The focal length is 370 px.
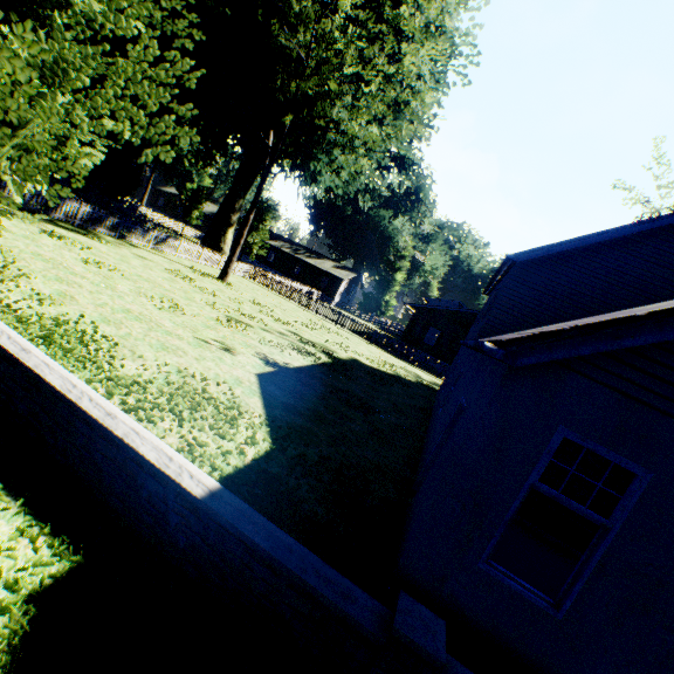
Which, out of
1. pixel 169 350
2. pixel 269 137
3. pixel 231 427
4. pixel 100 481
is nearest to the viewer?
pixel 100 481

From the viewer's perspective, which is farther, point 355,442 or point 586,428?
point 355,442

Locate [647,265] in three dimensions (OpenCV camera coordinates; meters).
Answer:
(10.38, -2.43, 12.79)

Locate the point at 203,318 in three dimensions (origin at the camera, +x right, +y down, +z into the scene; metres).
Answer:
(-4.88, -0.67, 13.43)

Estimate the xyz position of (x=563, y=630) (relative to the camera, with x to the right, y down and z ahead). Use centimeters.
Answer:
(268, 348, 459)

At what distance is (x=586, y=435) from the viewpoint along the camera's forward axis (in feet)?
14.9

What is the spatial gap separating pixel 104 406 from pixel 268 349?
959 centimetres

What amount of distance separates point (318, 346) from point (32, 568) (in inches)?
635

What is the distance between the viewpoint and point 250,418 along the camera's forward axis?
297 inches

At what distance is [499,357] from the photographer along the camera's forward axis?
467 centimetres

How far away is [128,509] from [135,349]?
505 cm

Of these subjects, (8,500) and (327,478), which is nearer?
(8,500)

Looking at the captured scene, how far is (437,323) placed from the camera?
3597 cm

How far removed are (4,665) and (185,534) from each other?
145cm

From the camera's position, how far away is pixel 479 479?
4.86 metres

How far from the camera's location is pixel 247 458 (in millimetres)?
6195

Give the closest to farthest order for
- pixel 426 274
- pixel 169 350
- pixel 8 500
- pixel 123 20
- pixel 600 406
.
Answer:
pixel 123 20, pixel 8 500, pixel 600 406, pixel 169 350, pixel 426 274

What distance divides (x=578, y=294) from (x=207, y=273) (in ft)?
71.7

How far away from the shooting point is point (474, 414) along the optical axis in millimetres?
5382

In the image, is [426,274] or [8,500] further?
[426,274]

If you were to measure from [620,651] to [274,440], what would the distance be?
18.0 feet

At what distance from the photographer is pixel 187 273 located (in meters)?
21.8

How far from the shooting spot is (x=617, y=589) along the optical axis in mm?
4438
